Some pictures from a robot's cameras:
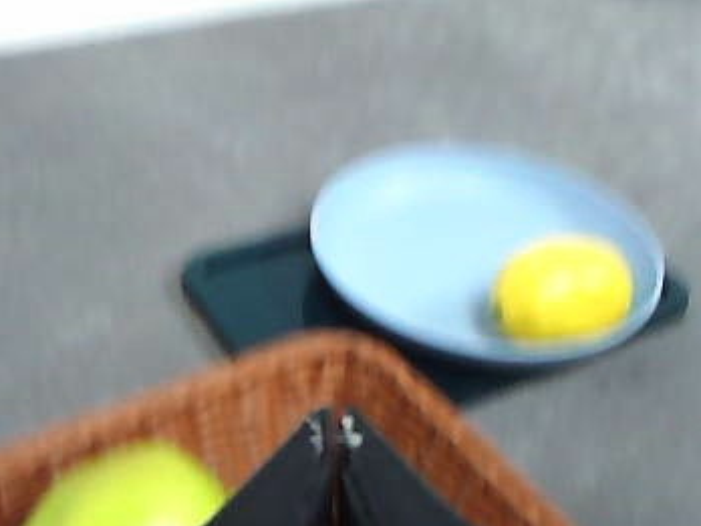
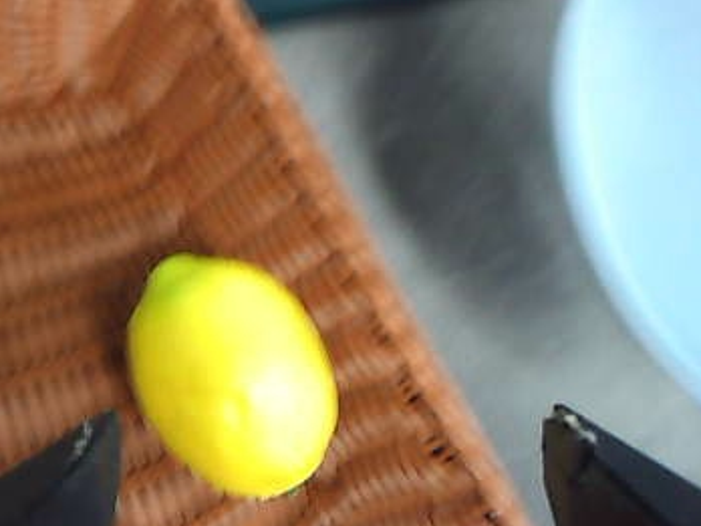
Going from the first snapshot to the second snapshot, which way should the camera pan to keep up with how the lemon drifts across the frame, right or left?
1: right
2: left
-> 2
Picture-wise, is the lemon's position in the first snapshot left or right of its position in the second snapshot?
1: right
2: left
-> 1
